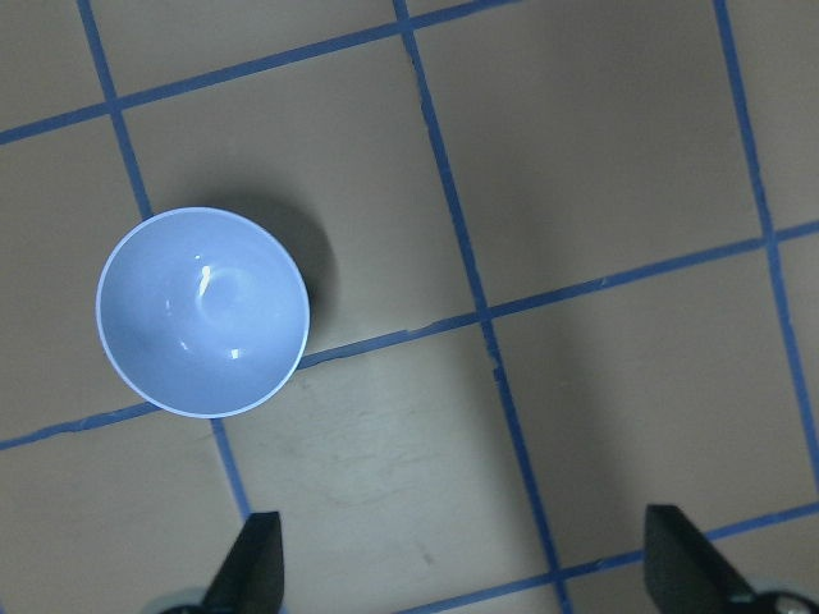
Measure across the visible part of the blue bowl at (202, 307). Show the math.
True size: about 14.9 cm
Edges: (170, 409), (234, 215)
Size in the image = sqrt((234 - 170)^2 + (409 - 215)^2) = 204 px
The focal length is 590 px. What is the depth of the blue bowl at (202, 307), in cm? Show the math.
Distance = focal length * true size / size in the image = 590 * 14.9 / 204 = 43.1 cm
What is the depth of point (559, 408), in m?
0.498
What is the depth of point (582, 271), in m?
0.487
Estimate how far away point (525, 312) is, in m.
0.490
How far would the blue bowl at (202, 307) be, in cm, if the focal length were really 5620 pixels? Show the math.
Distance = focal length * true size / size in the image = 5620 * 14.9 / 204 = 410.5 cm
